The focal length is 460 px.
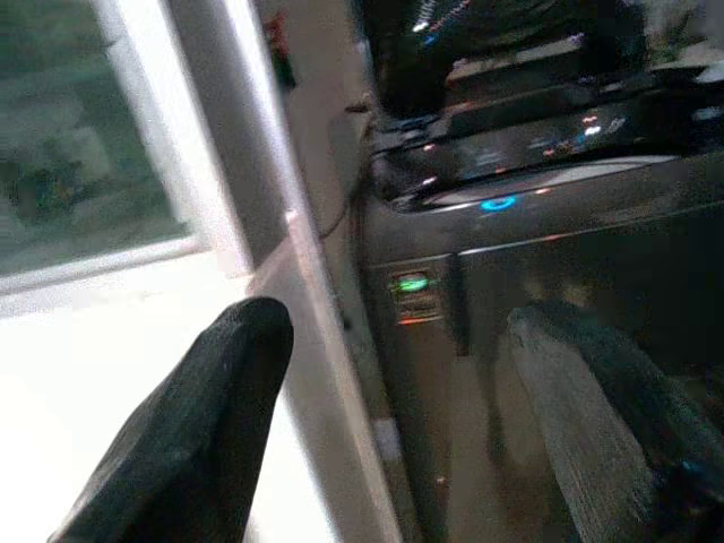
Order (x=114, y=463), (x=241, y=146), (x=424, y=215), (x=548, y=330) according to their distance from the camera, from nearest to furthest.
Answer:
1. (x=114, y=463)
2. (x=548, y=330)
3. (x=241, y=146)
4. (x=424, y=215)

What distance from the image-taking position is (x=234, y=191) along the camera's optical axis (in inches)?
13.26

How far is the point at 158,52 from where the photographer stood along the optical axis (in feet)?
0.967

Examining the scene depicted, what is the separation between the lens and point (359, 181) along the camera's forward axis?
1.682 ft

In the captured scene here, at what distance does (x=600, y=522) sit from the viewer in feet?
0.227

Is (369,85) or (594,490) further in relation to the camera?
(369,85)

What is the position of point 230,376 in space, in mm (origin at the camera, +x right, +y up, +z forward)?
(-21, -16, 69)

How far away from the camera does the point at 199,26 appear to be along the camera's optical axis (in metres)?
0.314

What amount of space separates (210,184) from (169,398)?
11.31 inches

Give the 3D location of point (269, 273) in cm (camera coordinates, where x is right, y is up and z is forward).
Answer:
(-7.8, -0.2, 37.1)

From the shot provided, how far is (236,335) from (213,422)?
1.8cm

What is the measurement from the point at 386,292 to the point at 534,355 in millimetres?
395

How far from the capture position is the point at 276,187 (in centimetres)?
39.2

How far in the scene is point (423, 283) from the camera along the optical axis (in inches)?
18.81

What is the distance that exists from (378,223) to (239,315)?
0.390m

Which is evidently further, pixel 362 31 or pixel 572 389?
pixel 362 31

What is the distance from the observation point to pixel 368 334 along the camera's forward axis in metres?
0.522

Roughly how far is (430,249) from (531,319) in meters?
0.374

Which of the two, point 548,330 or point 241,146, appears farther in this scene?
point 241,146

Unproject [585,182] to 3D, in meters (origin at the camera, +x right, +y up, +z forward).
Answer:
(0.210, 0.085, 0.440)

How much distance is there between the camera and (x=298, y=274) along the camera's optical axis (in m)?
0.413

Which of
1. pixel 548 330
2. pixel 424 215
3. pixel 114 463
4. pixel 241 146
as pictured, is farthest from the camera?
pixel 424 215

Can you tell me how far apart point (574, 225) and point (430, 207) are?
14.3cm
